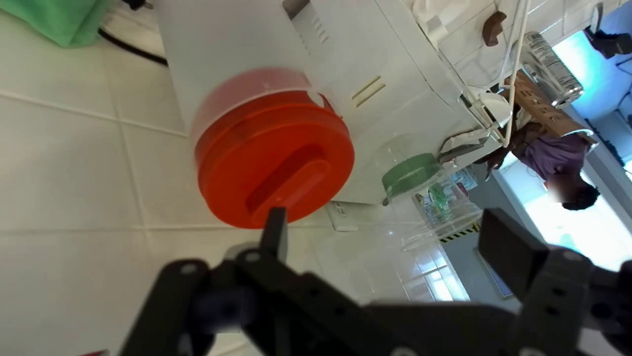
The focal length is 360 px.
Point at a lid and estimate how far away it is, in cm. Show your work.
Pixel: (275, 149)
Edges: (199, 185), (349, 135)
Size in pixels = √((349 − 199)² + (185 − 135)²) = 158 px
True size ≈ 10.6 cm
Distance from the camera = focal length × true size / size in pixels = 360 × 10.6 / 158 = 24.2 cm
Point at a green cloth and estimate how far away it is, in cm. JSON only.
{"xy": [64, 19], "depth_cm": 30.5}
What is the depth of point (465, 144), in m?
0.457
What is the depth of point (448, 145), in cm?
44.9
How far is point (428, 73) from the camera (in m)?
0.324
